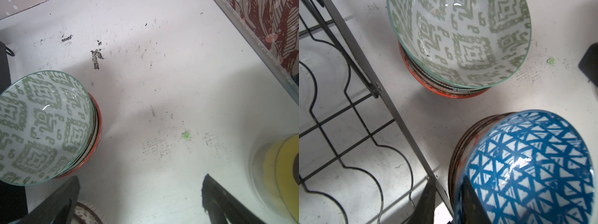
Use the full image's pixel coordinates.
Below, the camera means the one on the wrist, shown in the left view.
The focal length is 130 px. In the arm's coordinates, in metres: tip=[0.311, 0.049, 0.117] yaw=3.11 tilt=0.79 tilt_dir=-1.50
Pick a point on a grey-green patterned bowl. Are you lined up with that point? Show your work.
Grey-green patterned bowl: at (36, 128)
Where the gripper would land, going straight down: (146, 167)
Gap right in the picture: about -0.151 m
Gap up in the picture: about 0.052 m
Picture right, in the arm's axes = (cos(yaw), sin(yaw)) = (cos(3.11), sin(3.11)) = (-1.000, 0.032)
Picture up, in the arm's axes = (-sin(yaw), cos(yaw)) = (-0.032, -1.000)
Move = gap right * picture right + gap up * picture up = -0.151 * (-1.000, 0.032) + 0.052 * (-0.032, -1.000) = (0.149, -0.057) m
Goal = tip + move = (0.311, 0.049) + (0.149, -0.057) = (0.460, -0.008) m
Length of the move = sqrt(0.149^2 + (-0.057)^2) = 0.160 m
Lined up (within 0.02 m)? 0.160 >= 0.02, so no
